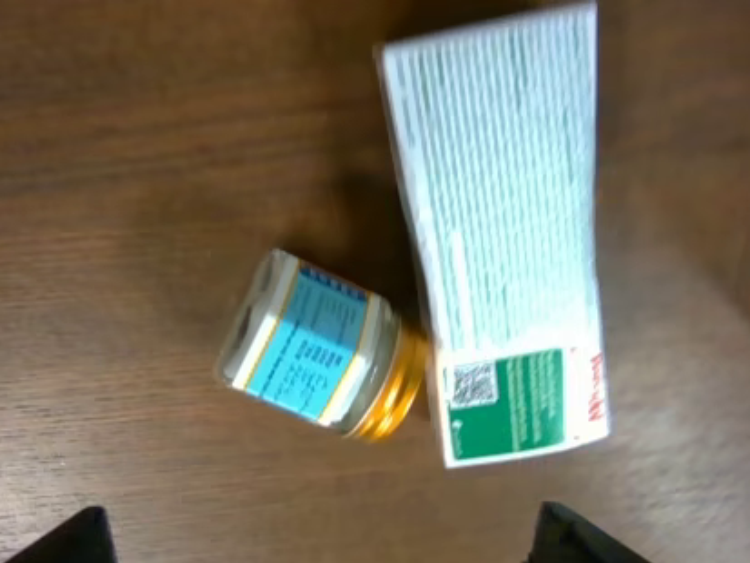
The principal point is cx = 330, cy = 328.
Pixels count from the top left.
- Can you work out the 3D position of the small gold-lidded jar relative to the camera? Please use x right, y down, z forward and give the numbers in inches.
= [-0.1, 0.3, 6.0]
